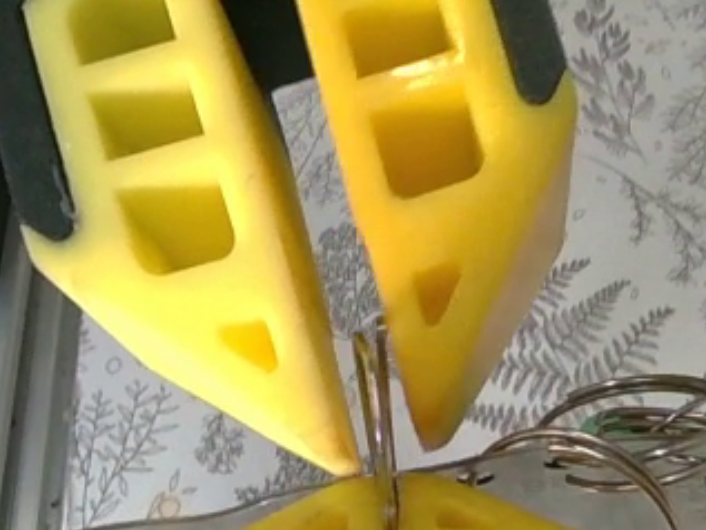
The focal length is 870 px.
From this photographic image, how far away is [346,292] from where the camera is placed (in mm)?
354

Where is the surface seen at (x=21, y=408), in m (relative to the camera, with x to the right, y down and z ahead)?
(-0.127, 0.054, 0.341)

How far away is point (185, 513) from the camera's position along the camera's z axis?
0.31 meters

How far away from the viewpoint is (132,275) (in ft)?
0.31

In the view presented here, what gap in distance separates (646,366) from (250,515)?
0.15 meters

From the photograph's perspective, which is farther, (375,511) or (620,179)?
(620,179)

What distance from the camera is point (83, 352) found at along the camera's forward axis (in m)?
0.35

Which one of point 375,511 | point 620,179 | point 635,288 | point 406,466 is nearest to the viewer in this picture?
point 375,511

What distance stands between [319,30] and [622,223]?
29.7 centimetres

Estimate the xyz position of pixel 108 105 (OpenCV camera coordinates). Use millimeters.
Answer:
(-27, -18, 96)

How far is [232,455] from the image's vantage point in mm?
321

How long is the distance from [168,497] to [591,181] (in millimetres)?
215

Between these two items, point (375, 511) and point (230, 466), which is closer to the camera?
point (375, 511)

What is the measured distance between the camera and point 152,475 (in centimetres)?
32.0

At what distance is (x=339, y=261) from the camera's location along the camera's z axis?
36.2cm

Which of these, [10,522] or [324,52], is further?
[10,522]

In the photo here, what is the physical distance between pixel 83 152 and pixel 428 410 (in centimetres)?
4.6

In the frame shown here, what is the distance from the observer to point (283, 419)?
0.10m

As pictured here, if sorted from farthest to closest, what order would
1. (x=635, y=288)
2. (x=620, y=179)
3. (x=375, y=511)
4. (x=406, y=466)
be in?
(x=620, y=179) → (x=635, y=288) → (x=406, y=466) → (x=375, y=511)

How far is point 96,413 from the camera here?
334 millimetres

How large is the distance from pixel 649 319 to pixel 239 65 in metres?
0.27

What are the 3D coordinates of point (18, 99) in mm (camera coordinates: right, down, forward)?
(-37, -18, 95)

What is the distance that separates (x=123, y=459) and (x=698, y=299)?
0.745ft
